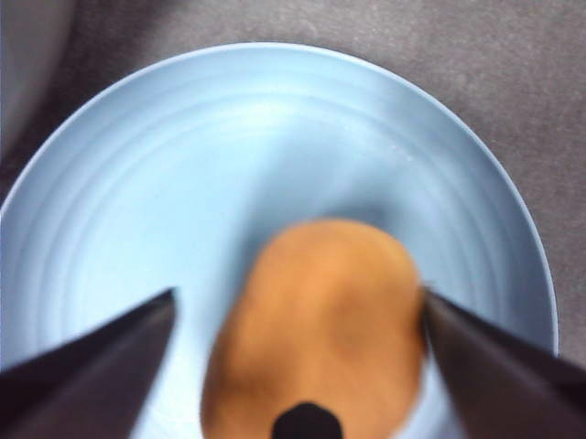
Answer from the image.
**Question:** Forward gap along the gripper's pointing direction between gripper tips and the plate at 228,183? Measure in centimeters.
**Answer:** 4.6 cm ahead.

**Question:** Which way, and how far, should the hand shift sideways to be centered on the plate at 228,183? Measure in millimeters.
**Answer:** Roughly 29 mm to the left.

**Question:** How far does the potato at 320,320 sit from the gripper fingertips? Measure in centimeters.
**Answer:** Around 2.7 cm, I'd say.

